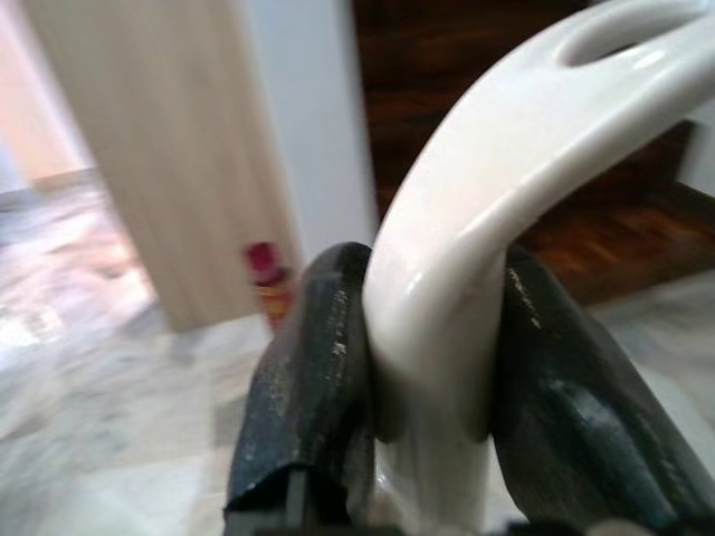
Q1. Give the depth of the surface at [286, 520] relative to the camera. Round it.
A1. 3in

Q2. Depth reading at the surface at [194, 520]? Round it.
A2. 35in

Q3. Can you tell me whether the surface at [284, 486] or the surface at [218, 448] is closer to the camera?
A3. The surface at [284, 486]

Q4. How much distance separates the camera from the surface at [684, 86]? Round it.
A4. 3in

Q5. How far does the surface at [294, 514] lie from the point of view of this shot? Round it.
A5. 3in

